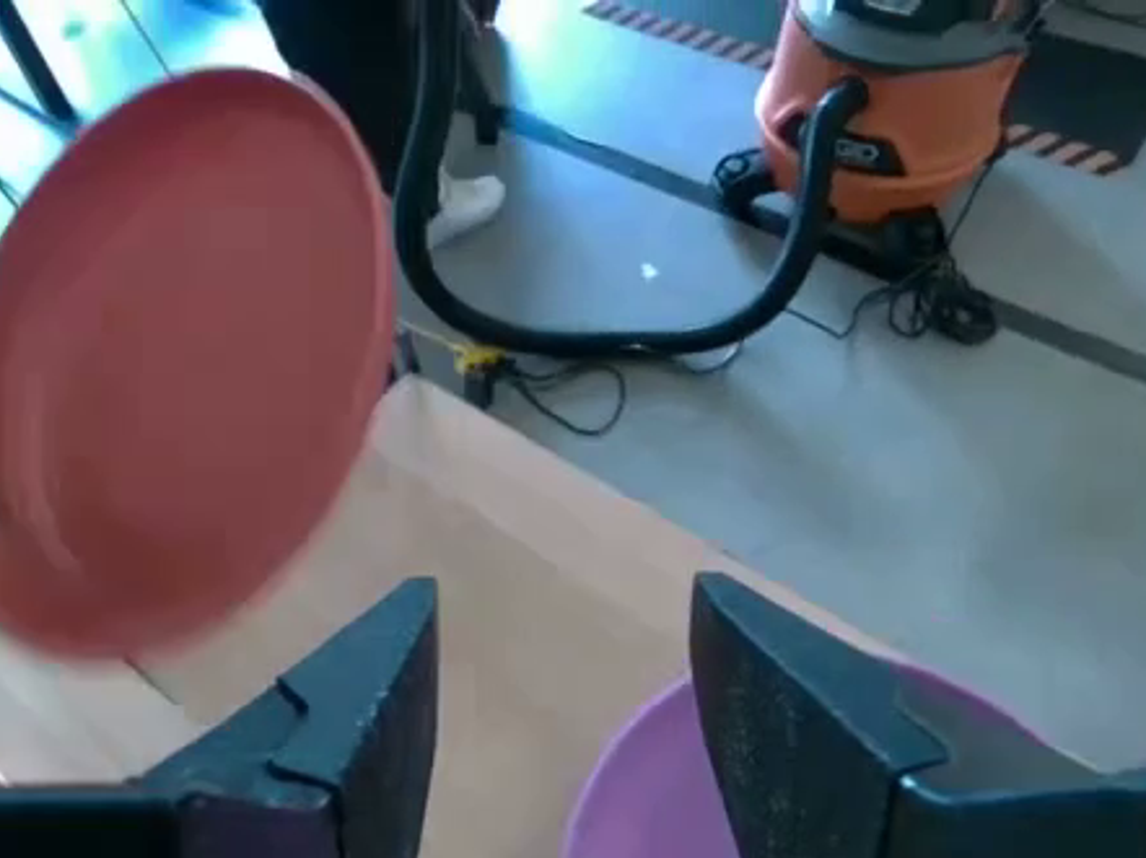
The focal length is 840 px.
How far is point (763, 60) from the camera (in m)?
2.155
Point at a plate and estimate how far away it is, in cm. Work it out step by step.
Position in the image: (172, 359)
Endpoints: (32, 641), (306, 91)
Size in the image = √((306 - 32)² + (641 - 91)²) = 614 px
True size ≈ 19.5 cm
Distance = focal length × true size / size in the image = 840 × 19.5 / 614 = 26.7 cm
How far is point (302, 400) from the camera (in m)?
0.253
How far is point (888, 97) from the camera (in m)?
1.504
